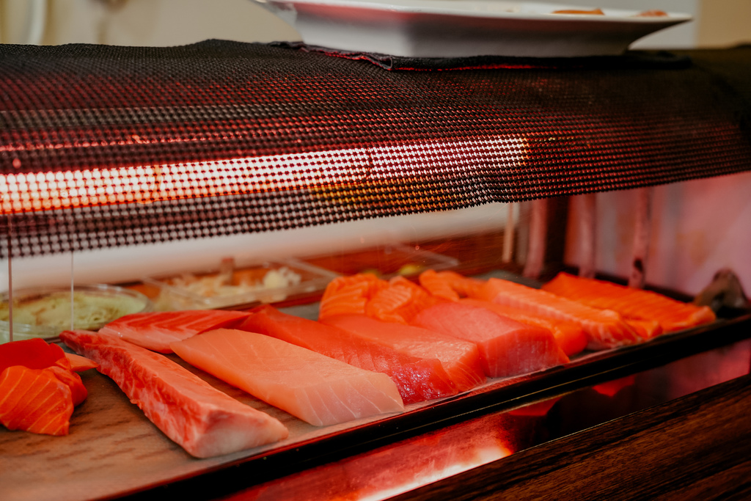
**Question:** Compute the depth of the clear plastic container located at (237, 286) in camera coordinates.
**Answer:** ~0.833 metres.

